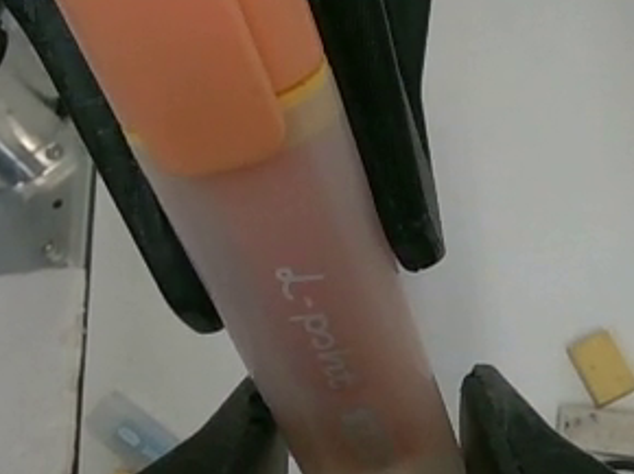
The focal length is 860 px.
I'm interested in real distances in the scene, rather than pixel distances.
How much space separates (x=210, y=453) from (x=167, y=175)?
0.033m

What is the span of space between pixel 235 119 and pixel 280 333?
0.098ft

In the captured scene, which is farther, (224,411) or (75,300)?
(75,300)

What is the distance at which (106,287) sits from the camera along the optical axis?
1.616 ft

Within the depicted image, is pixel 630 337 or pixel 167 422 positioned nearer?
pixel 630 337

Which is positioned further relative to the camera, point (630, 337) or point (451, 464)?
point (630, 337)

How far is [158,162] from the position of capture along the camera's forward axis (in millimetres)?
94

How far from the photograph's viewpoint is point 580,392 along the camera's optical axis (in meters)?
0.417

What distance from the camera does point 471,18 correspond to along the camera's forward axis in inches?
20.43

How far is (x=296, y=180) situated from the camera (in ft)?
0.310

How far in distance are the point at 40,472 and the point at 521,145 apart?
0.312 meters

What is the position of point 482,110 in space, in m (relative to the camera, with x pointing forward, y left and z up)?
(0.492, -0.095, 0.073)

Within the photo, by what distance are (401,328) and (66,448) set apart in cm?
38.6

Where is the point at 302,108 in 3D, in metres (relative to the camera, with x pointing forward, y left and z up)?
(0.092, 0.001, 0.014)

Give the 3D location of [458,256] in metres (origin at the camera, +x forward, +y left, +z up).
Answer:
(0.460, -0.076, -0.011)

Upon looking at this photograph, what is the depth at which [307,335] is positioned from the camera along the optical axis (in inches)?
4.17

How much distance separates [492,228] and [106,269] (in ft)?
0.716

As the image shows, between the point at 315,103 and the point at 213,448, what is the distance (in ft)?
0.142

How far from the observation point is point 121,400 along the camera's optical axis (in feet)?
1.521

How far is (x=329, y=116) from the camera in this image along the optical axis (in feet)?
0.313

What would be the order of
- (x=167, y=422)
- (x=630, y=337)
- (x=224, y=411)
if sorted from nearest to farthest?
1. (x=224, y=411)
2. (x=630, y=337)
3. (x=167, y=422)

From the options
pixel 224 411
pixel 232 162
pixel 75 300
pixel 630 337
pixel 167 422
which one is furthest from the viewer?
pixel 75 300

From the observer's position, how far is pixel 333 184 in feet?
0.321
